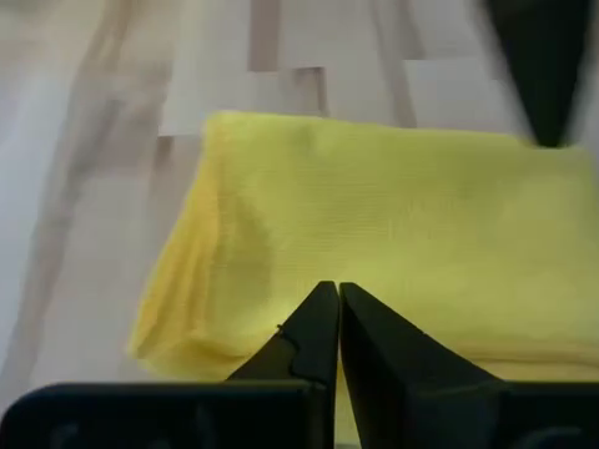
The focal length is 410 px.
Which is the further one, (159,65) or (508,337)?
(159,65)

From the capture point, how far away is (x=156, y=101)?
8.75 inches

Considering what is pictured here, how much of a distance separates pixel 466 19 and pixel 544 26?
0.554 ft

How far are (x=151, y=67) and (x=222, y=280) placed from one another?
0.552ft

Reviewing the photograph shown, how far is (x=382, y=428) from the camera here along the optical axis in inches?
2.65

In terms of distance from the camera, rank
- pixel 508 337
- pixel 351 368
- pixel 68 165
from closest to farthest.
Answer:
pixel 351 368, pixel 508 337, pixel 68 165

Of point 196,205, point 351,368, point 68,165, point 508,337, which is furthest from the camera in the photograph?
point 68,165

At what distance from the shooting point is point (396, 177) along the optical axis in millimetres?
145

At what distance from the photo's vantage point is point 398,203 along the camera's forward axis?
14.0 centimetres

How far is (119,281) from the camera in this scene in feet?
0.56

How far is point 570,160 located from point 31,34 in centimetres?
31.6

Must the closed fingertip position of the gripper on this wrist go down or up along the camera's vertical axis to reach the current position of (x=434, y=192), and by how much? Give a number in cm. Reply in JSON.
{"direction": "up", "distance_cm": 3.1}

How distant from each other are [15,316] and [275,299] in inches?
4.63

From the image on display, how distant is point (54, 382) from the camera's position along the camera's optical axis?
0.15 m

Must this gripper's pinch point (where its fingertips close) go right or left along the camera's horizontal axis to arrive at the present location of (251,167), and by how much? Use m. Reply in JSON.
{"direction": "left", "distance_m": 0.028}

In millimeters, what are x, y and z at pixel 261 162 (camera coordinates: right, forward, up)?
(-14, 148, 23)

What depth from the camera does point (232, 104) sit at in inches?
8.54

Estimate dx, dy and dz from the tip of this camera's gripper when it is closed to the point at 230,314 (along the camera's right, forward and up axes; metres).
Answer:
(-0.031, 0.012, -0.007)

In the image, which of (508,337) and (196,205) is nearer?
(508,337)

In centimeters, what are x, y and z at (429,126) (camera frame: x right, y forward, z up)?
(6.4, 19.8, 4.8)

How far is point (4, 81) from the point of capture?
242 millimetres

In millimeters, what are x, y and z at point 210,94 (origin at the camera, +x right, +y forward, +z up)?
(-49, 222, 72)

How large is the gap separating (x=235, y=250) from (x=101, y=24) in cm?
22.1

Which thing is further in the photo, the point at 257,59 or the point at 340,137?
the point at 257,59

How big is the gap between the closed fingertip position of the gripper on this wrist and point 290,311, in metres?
0.02

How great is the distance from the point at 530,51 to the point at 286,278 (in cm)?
9.1

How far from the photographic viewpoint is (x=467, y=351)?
0.11 metres
